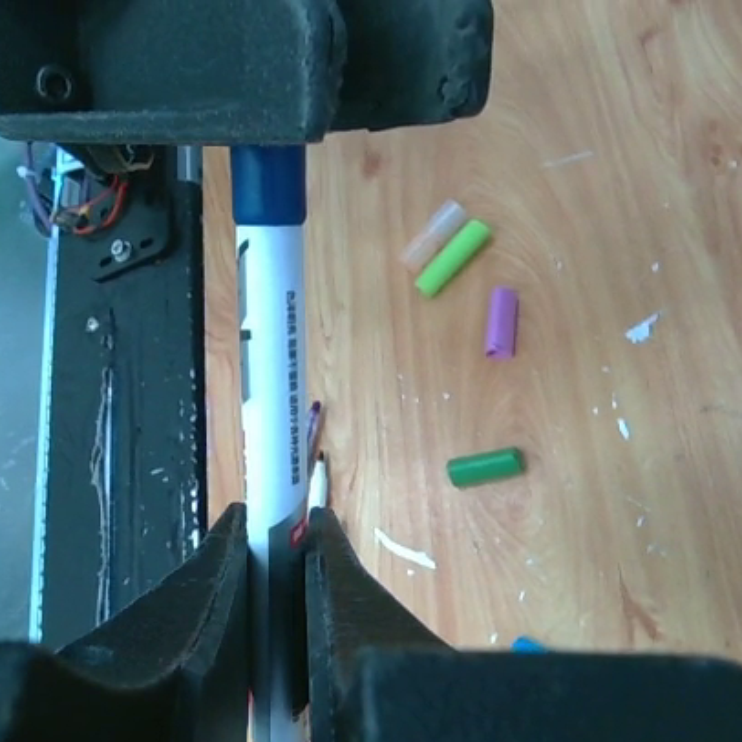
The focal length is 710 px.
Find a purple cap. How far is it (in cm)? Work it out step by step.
Pixel: (505, 300)
Edges: (499, 356), (506, 287)
Span in the image = √((506 − 499)² + (356 − 287)²) = 69 px
True span ≈ 3.2 cm
Distance = focal length × true span ÷ span in the image = 710 × 3.2 ÷ 69 = 32.9 cm
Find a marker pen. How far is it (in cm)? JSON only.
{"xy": [269, 174], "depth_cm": 9.8}
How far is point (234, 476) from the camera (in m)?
0.380
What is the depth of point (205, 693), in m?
0.073
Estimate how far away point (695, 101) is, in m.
0.305
